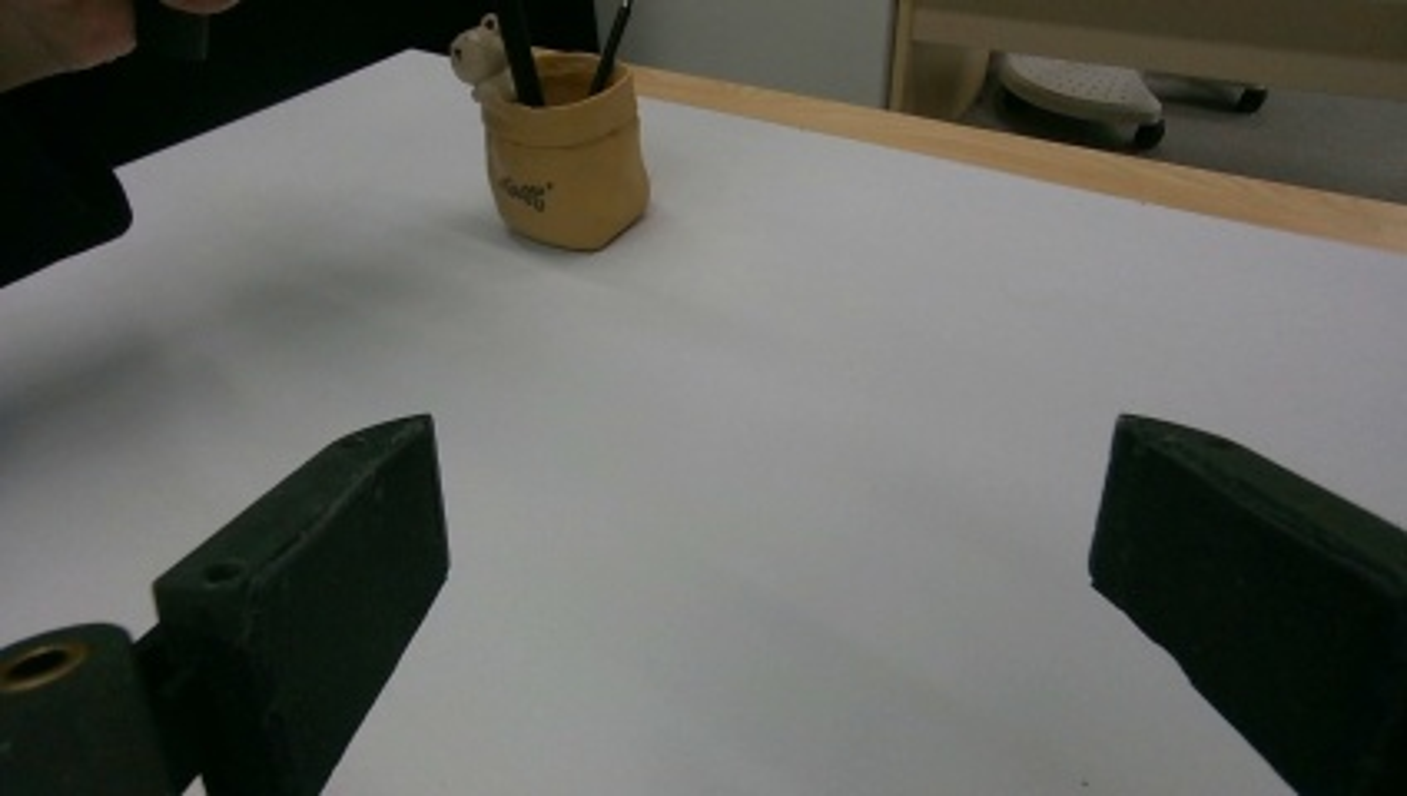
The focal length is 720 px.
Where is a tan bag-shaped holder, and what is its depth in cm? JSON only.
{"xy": [569, 180], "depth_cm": 34.8}
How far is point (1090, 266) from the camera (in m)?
0.33
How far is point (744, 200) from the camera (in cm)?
40.3
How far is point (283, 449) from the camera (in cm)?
28.5
